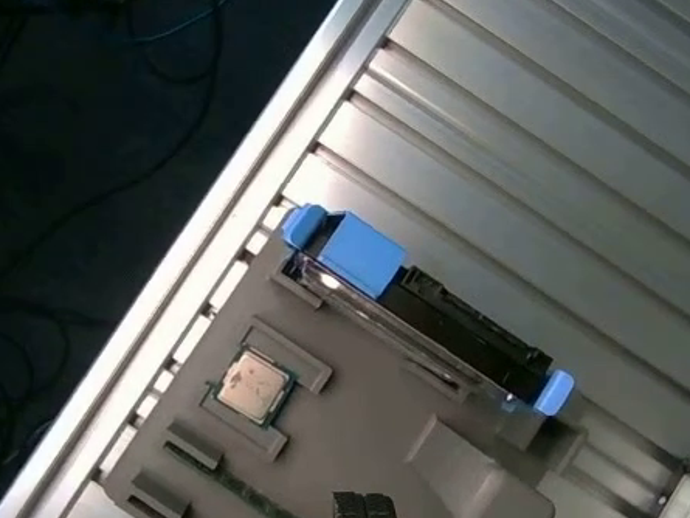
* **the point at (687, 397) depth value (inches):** 15.1
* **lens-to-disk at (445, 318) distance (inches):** 8.8
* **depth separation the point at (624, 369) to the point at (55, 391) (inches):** 30.4
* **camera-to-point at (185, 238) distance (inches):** 14.7
